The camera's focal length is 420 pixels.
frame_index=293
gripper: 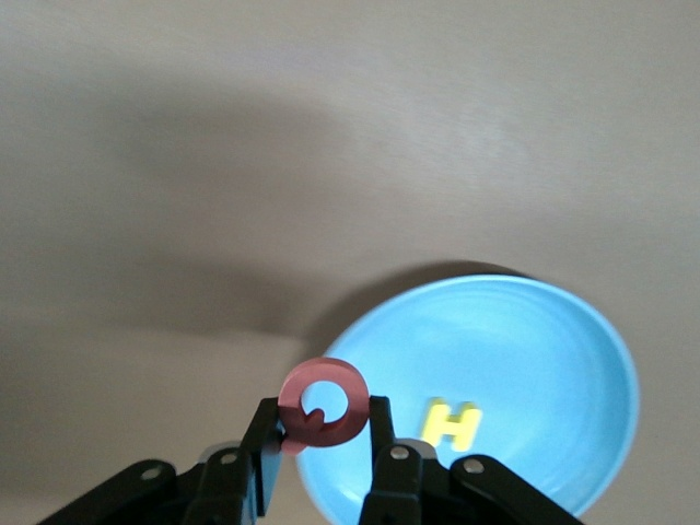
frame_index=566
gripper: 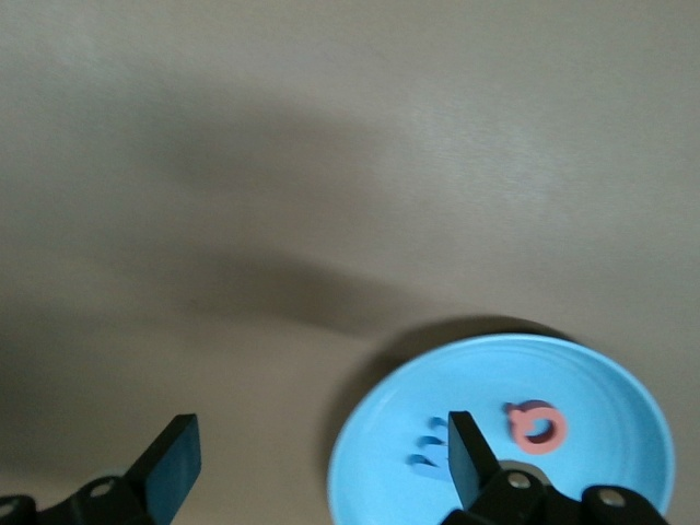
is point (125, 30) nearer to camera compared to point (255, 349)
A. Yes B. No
A. Yes

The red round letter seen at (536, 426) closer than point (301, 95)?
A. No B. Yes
A. No

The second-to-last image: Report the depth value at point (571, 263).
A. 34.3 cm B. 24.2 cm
B. 24.2 cm

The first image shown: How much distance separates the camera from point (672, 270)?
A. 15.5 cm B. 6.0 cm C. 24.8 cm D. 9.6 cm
C. 24.8 cm

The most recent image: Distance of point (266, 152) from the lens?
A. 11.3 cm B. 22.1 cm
B. 22.1 cm

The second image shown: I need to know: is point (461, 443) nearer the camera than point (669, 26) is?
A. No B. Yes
B. Yes

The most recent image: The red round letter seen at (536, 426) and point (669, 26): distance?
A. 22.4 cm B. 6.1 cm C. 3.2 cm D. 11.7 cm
A. 22.4 cm

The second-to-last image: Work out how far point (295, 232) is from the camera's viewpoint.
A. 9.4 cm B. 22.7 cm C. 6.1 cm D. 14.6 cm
B. 22.7 cm

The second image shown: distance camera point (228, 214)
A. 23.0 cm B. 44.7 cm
A. 23.0 cm

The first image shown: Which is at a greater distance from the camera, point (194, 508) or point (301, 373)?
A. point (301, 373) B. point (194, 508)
A. point (301, 373)

